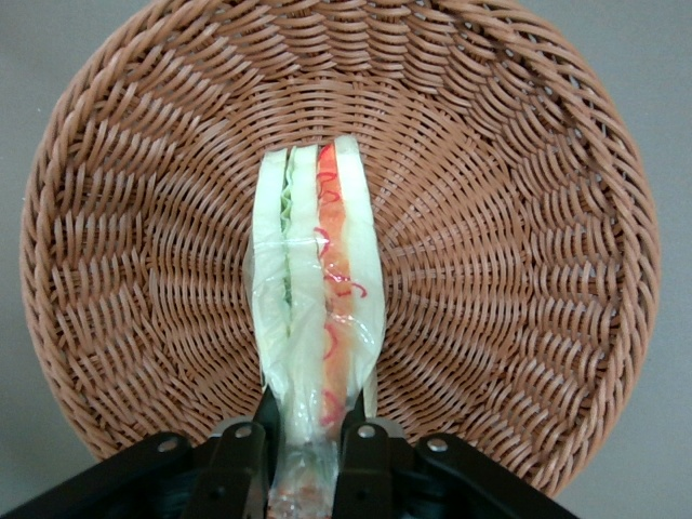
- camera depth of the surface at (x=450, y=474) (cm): 9.9
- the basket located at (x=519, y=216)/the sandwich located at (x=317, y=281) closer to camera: sandwich
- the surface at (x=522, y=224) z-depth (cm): 22.5
